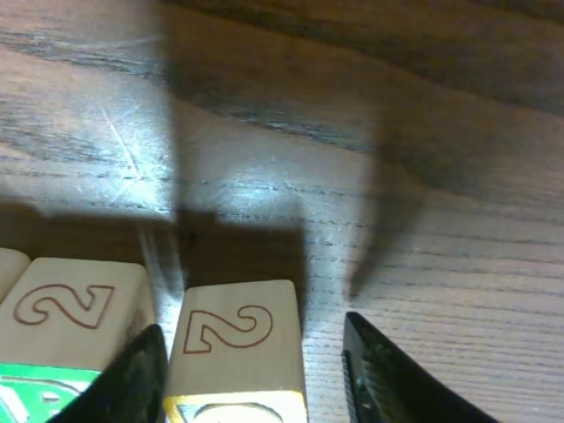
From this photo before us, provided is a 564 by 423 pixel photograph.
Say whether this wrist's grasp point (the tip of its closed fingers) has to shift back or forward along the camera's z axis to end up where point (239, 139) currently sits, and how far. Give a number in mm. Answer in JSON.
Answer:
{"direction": "back", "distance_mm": 18}

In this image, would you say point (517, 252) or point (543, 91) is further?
point (517, 252)

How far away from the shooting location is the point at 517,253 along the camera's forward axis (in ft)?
0.315

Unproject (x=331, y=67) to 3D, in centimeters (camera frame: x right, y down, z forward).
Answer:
(0.9, -2.6, 6.9)

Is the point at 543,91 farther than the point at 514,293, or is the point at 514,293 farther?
the point at 514,293

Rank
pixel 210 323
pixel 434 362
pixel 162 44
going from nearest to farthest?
pixel 162 44, pixel 210 323, pixel 434 362

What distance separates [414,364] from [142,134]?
2.63 inches

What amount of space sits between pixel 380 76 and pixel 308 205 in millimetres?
30

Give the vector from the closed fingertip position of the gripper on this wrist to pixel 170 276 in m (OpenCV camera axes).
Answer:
(-0.019, -0.017, 0.003)

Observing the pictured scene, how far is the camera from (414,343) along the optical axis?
0.379 ft

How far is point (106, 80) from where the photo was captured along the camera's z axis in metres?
0.068

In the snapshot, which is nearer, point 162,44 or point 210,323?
point 162,44

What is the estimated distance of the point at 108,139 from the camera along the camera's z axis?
0.246 ft

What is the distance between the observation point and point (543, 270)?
10.0cm

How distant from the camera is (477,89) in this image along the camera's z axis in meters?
0.073

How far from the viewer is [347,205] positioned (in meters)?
0.086

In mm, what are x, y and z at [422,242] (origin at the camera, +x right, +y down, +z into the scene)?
(33, 7, 93)

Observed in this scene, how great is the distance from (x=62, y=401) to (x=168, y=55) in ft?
0.242

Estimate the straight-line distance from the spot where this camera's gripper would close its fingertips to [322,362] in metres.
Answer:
0.037

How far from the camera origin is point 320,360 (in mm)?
120

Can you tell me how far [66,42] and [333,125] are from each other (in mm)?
51

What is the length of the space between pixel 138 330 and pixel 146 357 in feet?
0.056

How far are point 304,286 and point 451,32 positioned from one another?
0.211 feet

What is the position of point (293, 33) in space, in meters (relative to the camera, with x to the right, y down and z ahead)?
(0.002, -0.030, 0.065)

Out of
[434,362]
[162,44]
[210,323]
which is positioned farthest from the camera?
[434,362]

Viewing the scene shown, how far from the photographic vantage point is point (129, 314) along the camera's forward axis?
84mm

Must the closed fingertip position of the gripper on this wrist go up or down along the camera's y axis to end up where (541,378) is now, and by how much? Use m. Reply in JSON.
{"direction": "down", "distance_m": 0.018}
